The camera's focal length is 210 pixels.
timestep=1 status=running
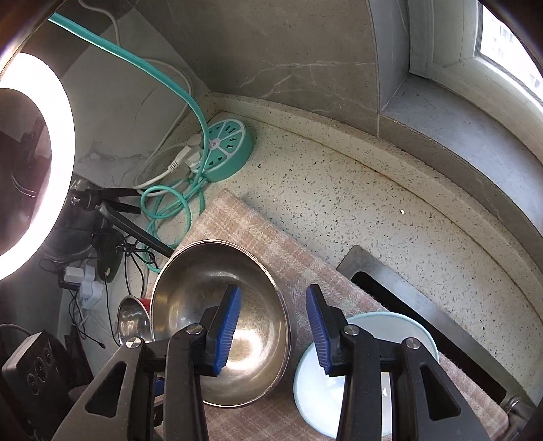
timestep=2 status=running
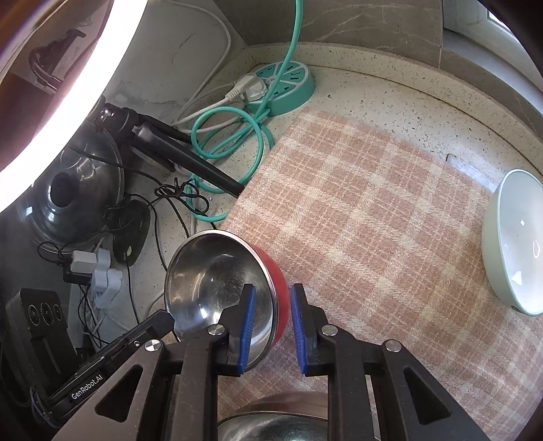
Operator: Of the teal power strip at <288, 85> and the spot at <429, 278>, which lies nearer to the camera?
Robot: spot at <429, 278>
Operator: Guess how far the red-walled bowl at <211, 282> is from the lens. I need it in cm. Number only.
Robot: 17.8
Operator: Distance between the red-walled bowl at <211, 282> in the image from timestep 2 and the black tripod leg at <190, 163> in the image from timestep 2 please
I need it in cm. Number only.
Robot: 12.6
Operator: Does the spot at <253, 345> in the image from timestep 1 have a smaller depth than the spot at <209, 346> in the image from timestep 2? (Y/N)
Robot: N.
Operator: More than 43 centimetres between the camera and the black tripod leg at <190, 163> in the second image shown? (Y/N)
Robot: N.
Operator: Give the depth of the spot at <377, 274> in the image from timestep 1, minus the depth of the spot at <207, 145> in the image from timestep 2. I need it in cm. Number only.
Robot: -11.2
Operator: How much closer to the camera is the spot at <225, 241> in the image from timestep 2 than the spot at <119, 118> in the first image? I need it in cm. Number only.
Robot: 10.2
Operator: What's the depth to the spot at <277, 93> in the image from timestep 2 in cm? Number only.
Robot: 25.0
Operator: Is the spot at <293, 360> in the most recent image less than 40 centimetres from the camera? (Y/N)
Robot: Y.
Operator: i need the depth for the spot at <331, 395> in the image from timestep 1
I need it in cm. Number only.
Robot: 13.0
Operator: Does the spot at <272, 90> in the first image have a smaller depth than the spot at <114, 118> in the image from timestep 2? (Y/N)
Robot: N.
